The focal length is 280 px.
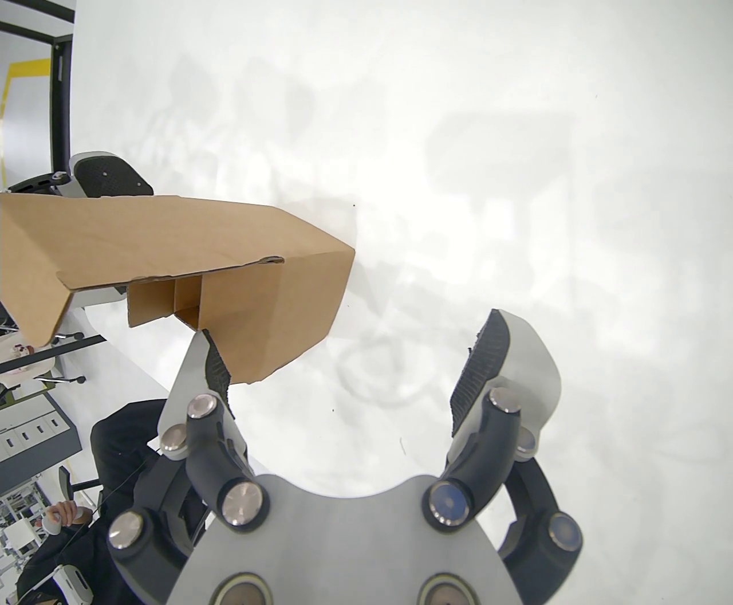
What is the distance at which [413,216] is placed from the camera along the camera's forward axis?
0.18m

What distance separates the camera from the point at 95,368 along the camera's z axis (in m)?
1.90

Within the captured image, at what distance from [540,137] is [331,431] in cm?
27.2

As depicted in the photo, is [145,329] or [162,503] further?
[145,329]

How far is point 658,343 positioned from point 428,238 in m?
0.14

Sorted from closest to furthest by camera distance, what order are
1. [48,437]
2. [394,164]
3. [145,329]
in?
[394,164] → [145,329] → [48,437]

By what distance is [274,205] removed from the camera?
0.23 meters

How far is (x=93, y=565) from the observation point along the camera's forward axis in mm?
737

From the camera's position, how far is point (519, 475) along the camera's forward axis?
0.254ft

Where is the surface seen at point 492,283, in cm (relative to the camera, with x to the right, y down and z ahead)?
(8.6, -1.5, 17.3)

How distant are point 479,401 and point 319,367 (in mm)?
187

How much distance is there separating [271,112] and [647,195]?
247mm

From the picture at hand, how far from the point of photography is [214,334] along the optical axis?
0.410 feet

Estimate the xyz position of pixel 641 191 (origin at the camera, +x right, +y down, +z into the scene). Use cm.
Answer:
(14.6, -6.1, 12.9)

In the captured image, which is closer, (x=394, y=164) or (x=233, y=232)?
(x=233, y=232)

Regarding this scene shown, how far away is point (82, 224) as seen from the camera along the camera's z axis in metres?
0.10

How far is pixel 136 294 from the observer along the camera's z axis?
15.8 cm

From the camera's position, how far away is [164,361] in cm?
36.4

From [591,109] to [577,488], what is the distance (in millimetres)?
229

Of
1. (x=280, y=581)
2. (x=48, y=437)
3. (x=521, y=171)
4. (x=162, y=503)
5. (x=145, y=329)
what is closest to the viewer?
(x=280, y=581)

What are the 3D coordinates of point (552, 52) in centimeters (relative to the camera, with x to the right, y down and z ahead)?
(10.3, -13.4, 12.9)

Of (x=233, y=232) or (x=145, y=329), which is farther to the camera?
(x=145, y=329)

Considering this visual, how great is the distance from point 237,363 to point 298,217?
4.78 inches
